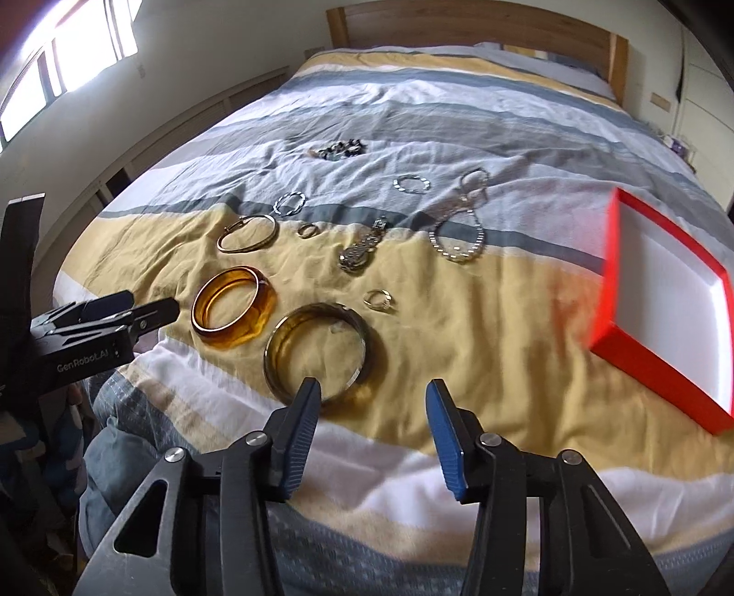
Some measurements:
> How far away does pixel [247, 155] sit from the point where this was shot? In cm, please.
approximately 42.5 centimetres
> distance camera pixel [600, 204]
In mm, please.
approximately 248 millimetres
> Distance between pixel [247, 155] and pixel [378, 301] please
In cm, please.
approximately 42.8 centimetres
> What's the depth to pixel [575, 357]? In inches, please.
approximately 6.4 inches
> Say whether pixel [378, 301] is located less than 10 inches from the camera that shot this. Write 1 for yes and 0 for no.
1
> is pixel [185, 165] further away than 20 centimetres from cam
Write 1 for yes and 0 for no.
1
